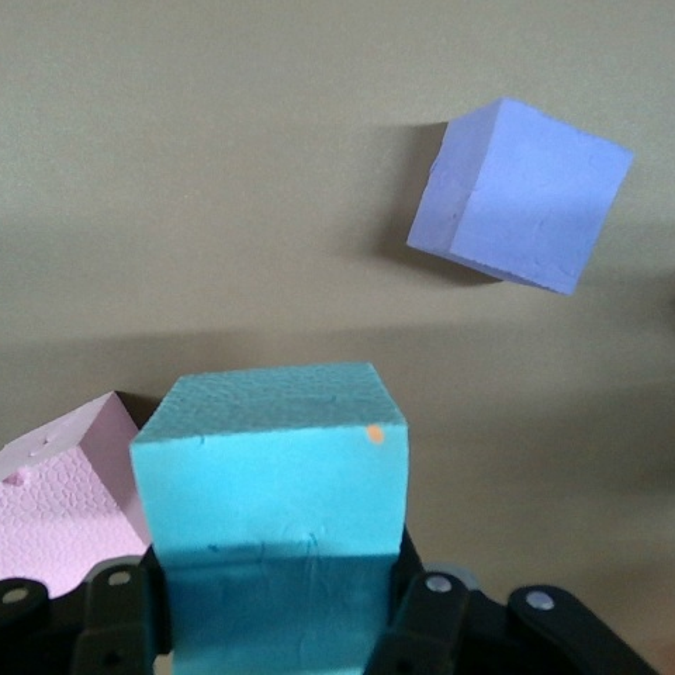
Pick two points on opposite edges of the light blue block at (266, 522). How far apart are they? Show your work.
True span: about 5.5 cm
Edges: (151, 529), (404, 514)
Span in the image = sqrt((404 - 151)^2 + (529 - 514)^2) = 253 px
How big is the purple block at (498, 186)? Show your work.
True span: about 7.9 cm
Edges: (435, 162), (601, 225)
Span in the image = sqrt((601 - 435)^2 + (225 - 162)^2) = 178 px
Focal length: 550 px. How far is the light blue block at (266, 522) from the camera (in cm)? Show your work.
Distance = focal length * true span / span in the image = 550 * 5.5 / 253 = 12.0 cm
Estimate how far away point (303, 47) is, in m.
0.244
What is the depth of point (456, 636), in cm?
9.6
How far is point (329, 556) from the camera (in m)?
0.120
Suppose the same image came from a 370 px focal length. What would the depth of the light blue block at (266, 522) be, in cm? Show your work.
Distance = focal length * true span / span in the image = 370 * 5.5 / 253 = 8.0 cm
